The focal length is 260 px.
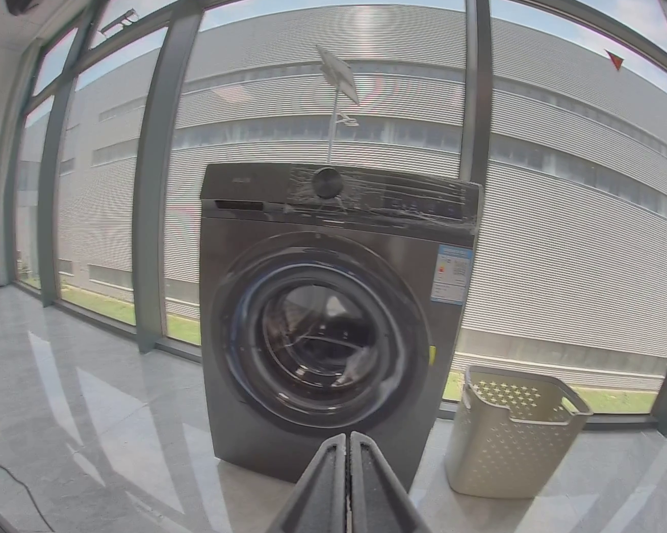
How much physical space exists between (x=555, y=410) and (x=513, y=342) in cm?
35.4

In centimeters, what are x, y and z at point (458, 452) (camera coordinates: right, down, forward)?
(37.0, 54.6, 62.1)

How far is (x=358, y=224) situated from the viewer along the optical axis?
0.506 meters

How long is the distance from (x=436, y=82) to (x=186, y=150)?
1231 millimetres

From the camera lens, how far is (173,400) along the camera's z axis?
921 mm

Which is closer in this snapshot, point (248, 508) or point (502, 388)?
point (248, 508)

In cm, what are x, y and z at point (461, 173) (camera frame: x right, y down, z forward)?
(47.3, -35.7, 91.5)

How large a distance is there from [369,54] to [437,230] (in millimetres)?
1025

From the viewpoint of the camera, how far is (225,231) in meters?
0.565

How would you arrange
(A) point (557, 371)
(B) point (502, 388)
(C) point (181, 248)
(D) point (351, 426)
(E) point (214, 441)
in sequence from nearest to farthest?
(D) point (351, 426)
(E) point (214, 441)
(B) point (502, 388)
(A) point (557, 371)
(C) point (181, 248)

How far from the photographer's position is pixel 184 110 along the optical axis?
1.237 m

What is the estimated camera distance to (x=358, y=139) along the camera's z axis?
1.051 m

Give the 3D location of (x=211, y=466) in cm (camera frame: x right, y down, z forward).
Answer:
(-38.7, 60.2, 63.9)

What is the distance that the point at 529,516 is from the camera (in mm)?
455

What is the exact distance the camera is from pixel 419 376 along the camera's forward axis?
1.690ft

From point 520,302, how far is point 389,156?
798 mm

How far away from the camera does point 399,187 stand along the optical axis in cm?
48.9

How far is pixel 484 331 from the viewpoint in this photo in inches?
38.27

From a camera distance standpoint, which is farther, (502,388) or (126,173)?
(126,173)

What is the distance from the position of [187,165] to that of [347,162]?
33.02 inches

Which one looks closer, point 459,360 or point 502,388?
point 502,388

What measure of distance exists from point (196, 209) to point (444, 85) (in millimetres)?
1275

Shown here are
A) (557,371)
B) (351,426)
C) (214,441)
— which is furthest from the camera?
(557,371)
